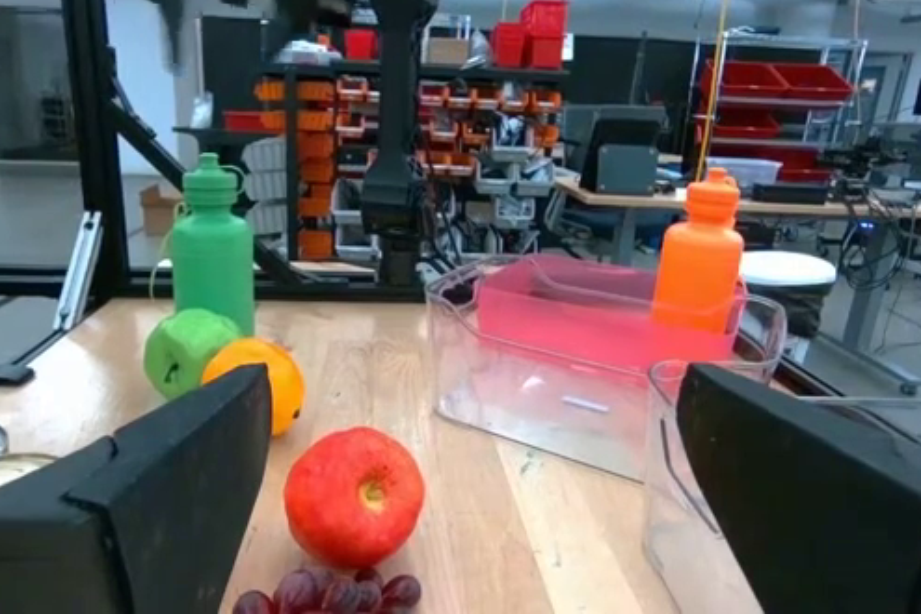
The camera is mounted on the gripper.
From the camera's view, which side of the red apple faces away from the green bottle at <211, 233>, right or left, so a sideways reach there won't hit the green bottle at <211, 233>?
=> right
If the green bottle at <211, 233> and the red apple traded places, would the red apple then be on the right or left of the green bottle at <211, 233> in the photo?
=> left
In a NumPy image array indexed as img[row, col] with row 0 at the top, is the row index of the red apple smaller than that of the green bottle at <211, 233>?
=> no
